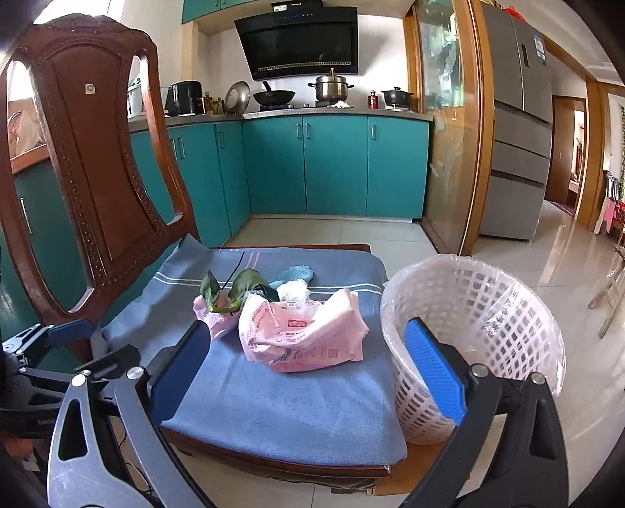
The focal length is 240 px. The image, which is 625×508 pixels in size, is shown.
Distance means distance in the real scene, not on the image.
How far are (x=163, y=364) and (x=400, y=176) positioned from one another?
5.459ft

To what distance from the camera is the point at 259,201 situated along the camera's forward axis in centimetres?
171.0

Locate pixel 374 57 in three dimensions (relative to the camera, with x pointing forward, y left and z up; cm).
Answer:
(144.6, -54.2, 162.4)

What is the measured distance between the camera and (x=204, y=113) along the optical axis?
126.0 cm

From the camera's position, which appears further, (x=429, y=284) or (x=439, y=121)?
(x=439, y=121)

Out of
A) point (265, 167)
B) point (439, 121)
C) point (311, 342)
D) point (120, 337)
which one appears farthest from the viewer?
point (265, 167)

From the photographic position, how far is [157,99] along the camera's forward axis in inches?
14.33

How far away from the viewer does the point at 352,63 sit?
1.454 m

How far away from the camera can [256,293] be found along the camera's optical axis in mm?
265

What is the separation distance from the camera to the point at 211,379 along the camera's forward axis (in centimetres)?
24.3

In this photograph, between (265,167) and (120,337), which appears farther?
(265,167)

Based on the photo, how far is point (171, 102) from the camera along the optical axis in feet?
3.554

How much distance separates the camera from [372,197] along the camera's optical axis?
62.66 inches

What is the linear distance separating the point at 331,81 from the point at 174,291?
5.518 feet

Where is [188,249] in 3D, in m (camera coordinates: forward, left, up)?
(0.485, 0.267, 0.009)

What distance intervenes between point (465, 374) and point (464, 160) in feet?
4.019

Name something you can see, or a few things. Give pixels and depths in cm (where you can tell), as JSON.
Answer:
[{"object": "wood-framed glass door", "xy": [449, 136]}, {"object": "smaller pink bag", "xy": [218, 316], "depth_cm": 26.2}, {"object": "large pink plastic bag", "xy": [309, 336], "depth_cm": 22.1}, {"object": "grey fridge", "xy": [519, 129]}, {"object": "white lattice bin", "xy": [481, 336], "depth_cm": 34.1}]

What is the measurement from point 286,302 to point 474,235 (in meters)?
1.348
